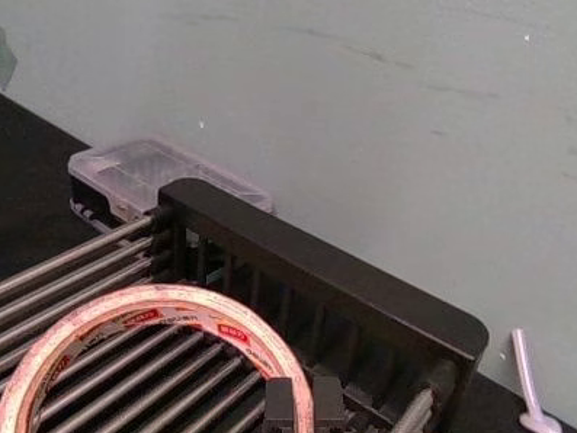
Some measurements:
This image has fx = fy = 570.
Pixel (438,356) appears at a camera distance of 27.1 cm.
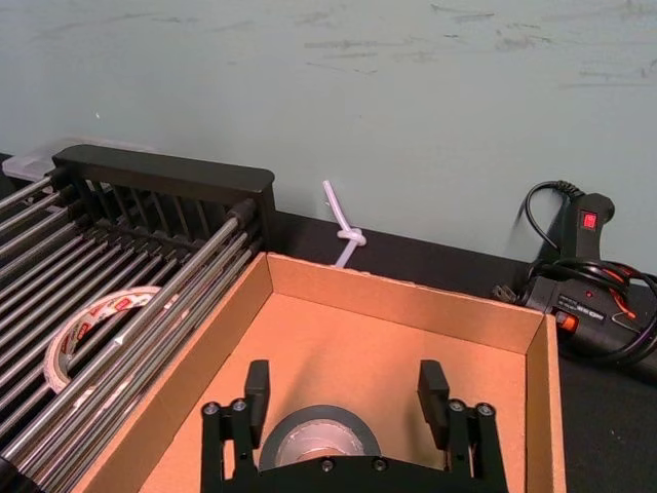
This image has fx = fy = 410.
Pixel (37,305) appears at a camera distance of 32.2 cm.
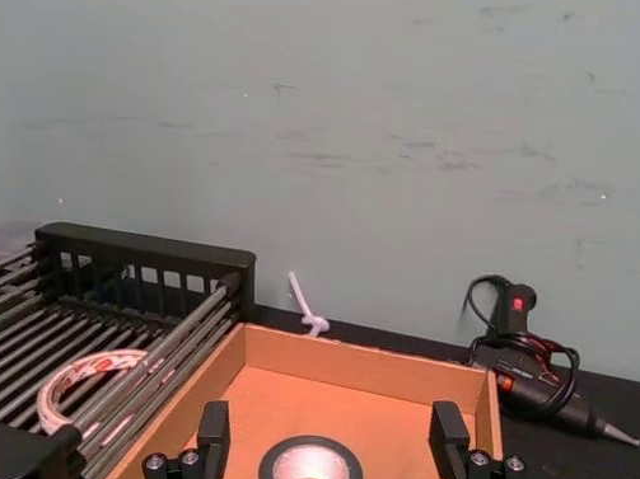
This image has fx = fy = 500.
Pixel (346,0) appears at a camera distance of 41.7 cm.
